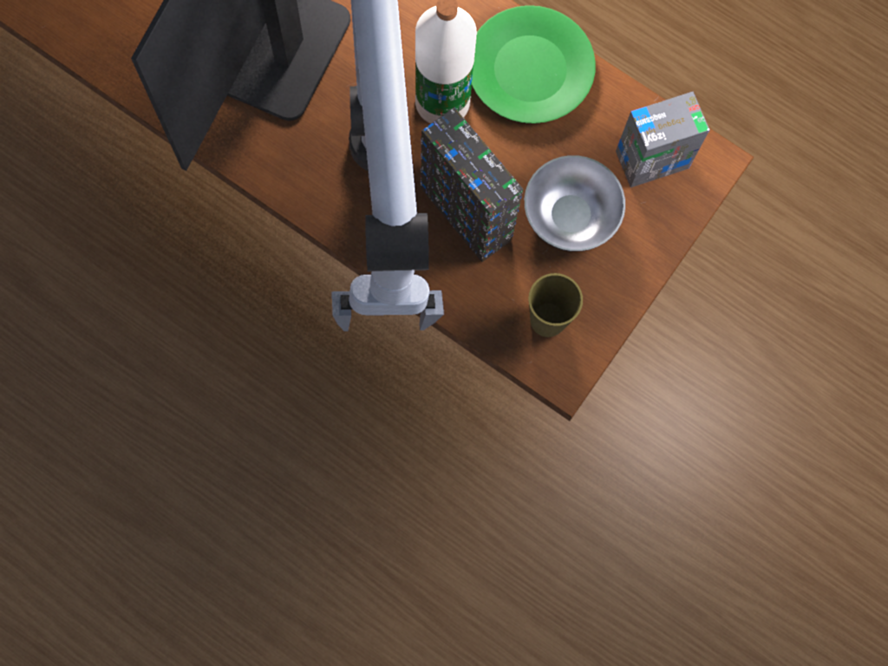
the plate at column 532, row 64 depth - 2.14 m.
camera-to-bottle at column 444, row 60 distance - 1.88 m.
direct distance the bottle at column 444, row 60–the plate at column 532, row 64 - 0.29 m.
